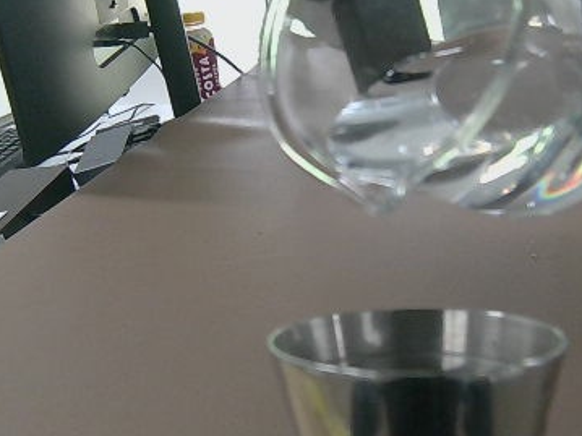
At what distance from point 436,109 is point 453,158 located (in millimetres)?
11

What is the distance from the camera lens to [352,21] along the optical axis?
149 mm

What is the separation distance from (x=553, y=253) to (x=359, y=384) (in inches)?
17.36

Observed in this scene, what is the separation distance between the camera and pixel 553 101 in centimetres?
14.6

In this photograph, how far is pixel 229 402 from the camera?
1.473ft

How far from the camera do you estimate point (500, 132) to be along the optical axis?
0.498ft

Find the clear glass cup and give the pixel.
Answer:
(420,42)

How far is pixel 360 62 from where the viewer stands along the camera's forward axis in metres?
0.155

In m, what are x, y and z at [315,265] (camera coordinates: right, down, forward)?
(0.019, 0.036, 0.580)

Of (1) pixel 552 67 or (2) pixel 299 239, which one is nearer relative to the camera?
(1) pixel 552 67

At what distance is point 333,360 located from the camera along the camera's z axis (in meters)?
0.185

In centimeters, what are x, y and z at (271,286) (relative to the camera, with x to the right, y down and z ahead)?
(-1.4, 5.0, 56.3)

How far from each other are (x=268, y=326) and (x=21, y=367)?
164mm

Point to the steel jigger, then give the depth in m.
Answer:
(415, 431), 0.135 m

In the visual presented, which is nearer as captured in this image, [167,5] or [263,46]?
[263,46]

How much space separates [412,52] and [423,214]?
0.485 meters

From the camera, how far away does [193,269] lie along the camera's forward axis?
605 millimetres

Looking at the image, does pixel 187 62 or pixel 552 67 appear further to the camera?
pixel 187 62

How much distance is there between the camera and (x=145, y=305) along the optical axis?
565 millimetres
